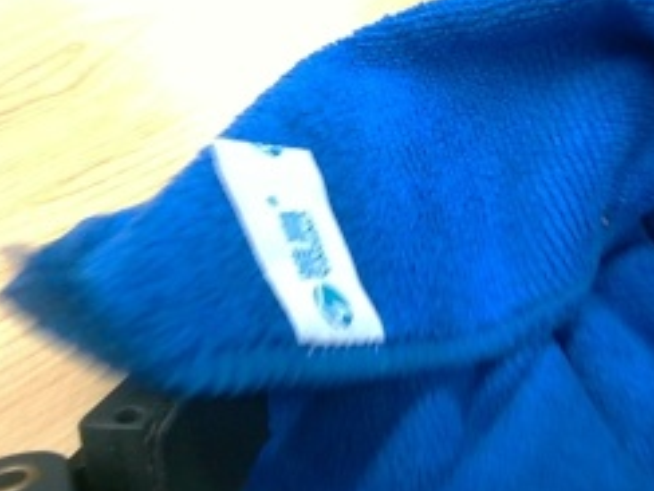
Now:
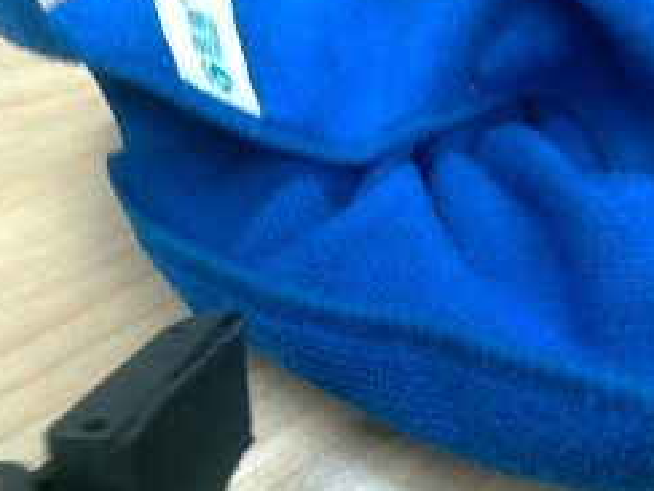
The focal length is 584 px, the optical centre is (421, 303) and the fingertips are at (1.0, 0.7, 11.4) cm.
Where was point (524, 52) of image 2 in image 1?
out of view
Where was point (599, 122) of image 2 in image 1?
out of view
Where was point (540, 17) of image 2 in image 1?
out of view
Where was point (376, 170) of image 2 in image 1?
[514, 359]
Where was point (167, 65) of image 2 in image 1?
[281, 331]
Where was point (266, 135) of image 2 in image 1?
[395, 363]
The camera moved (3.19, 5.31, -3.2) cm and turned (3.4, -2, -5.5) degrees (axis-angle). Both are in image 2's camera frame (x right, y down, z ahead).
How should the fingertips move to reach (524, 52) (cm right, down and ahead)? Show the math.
In image 1: out of view, so can't triangulate
Depth ≈ 16.0 cm
Right of the camera = (x − centre x) × depth ÷ focal length = (524 − 421) × 16.0 ÷ 584 = 2.8 cm
Down from the camera = (y − centre y) × depth ÷ focal length = (52 − 303) × 16.0 ÷ 584 = -6.9 cm
Offset = (right, down, depth) − fingertips = (2.8, -6.9, 16.0) − (1.0, 0.7, 11.4) = (1.8, -7.6, 4.6) cm
Between the fingers? no
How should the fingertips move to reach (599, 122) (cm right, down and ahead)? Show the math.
In image 1: out of view, so can't triangulate
Depth ≈ 16.5 cm
Right of the camera = (x − centre x) × depth ÷ focal length = (599 − 421) × 16.5 ÷ 584 = 5.0 cm
Down from the camera = (y − centre y) × depth ÷ focal length = (122 − 303) × 16.5 ÷ 584 = -5.1 cm
Offset = (right, down, depth) − fingertips = (5.0, -5.1, 16.5) − (1.0, 0.7, 11.4) = (4.0, -5.8, 5.1) cm
Between the fingers? no
